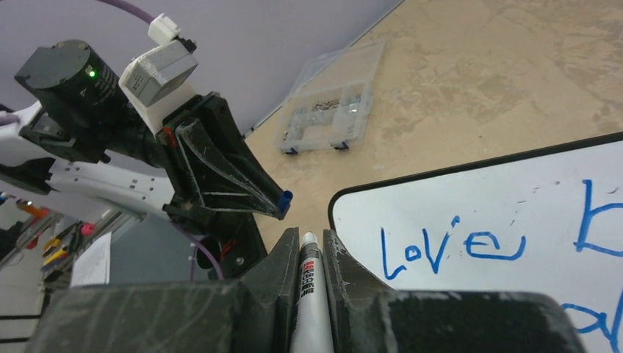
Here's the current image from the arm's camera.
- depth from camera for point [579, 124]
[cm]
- Somewhere near 40.4 centimeters.
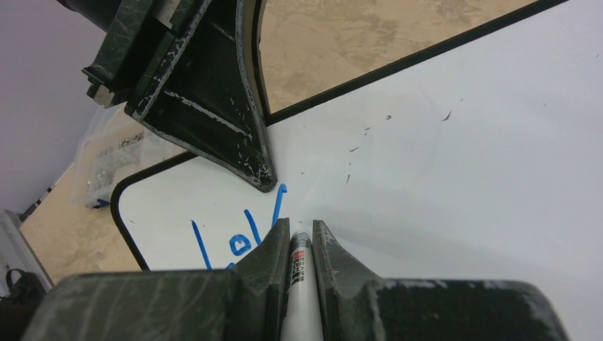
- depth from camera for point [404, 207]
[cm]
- Somewhere near 17.4 centimeters.
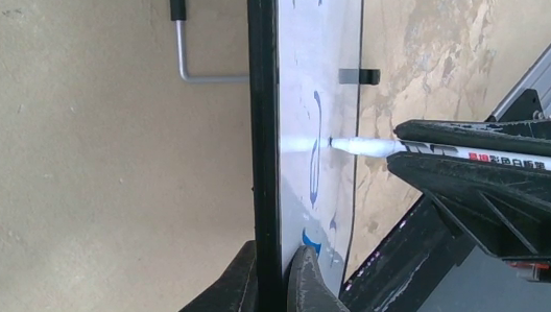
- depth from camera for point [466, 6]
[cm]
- Somewhere near 46.1 centimeters.
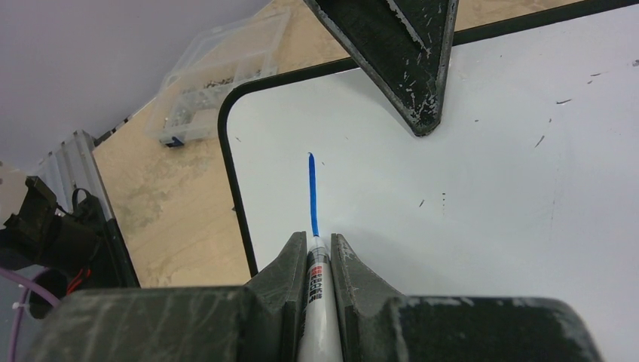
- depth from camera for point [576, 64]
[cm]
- Somewhere near 12.7 centimeters.
